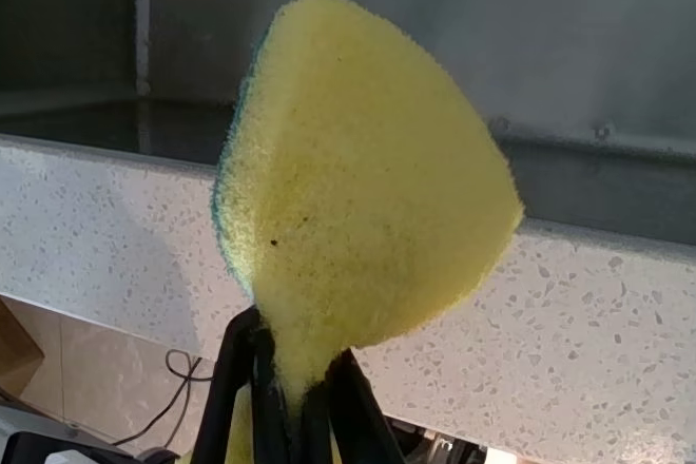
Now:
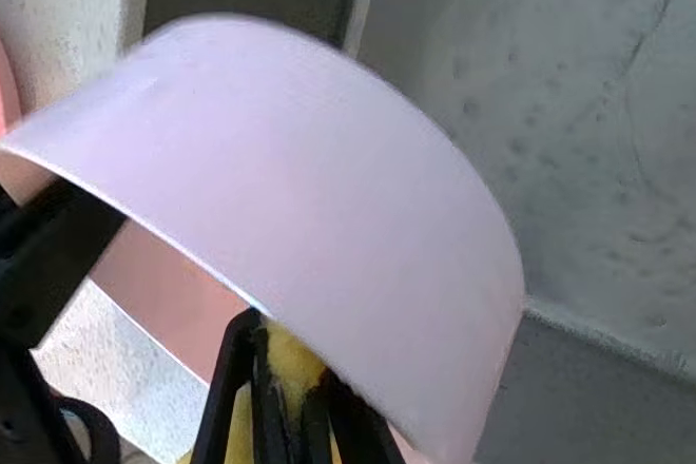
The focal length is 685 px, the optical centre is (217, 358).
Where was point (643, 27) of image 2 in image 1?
out of view
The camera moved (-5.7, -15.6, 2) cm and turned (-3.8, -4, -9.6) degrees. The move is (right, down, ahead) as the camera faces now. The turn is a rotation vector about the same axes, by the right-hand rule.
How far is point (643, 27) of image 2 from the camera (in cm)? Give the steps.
Match in image 1: out of view, so can't triangulate
Depth ≈ 39.2 cm
